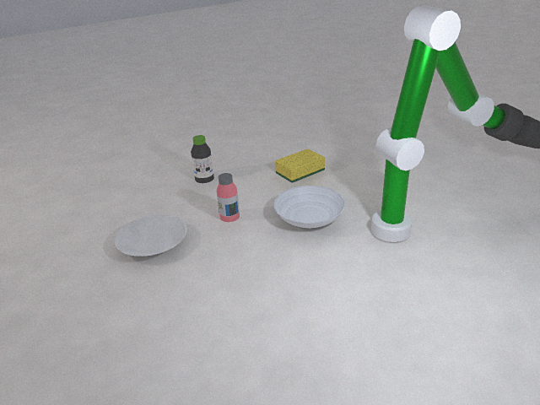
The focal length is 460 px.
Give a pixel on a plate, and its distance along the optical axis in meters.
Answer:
[150,235], 0.962 meters

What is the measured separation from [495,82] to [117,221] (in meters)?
1.444

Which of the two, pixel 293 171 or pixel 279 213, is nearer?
pixel 279 213

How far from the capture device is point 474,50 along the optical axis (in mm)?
2103

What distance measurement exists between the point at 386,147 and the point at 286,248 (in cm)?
27.2

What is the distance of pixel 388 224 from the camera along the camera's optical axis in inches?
35.50

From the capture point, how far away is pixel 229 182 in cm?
95.8

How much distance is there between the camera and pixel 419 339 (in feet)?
2.293

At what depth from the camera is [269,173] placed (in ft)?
3.876

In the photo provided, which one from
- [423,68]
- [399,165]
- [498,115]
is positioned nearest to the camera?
[423,68]

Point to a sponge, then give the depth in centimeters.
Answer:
(299, 165), 112.8 centimeters

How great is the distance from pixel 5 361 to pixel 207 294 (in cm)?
32.4

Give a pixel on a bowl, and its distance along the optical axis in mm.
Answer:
[310, 206], 1029 mm

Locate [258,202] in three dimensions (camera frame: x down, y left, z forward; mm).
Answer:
(1, 26, 1060)

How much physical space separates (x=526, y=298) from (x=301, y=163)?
573 mm

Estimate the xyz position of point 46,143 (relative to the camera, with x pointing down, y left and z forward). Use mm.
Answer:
(-181, 689, 1420)

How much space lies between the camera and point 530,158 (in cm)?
118.1

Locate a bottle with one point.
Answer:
(202, 160)

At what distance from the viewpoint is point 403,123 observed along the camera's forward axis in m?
0.797

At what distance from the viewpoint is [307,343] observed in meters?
0.703

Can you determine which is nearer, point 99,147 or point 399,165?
point 399,165
